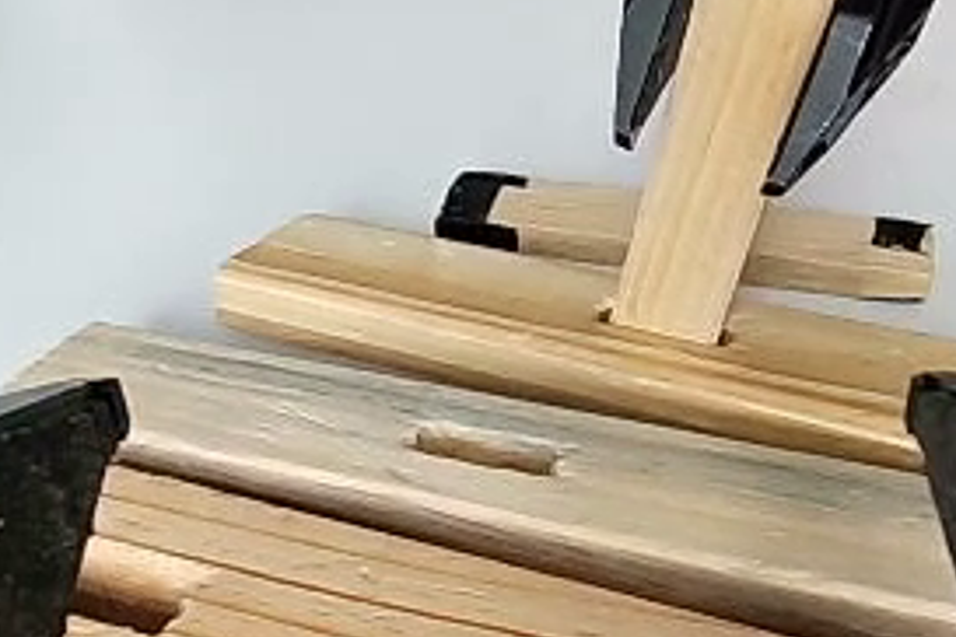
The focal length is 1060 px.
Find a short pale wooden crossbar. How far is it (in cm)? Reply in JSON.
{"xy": [733, 57], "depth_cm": 20.2}
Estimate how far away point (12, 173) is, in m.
0.340
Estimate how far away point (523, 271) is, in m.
0.251
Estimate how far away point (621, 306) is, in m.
0.234
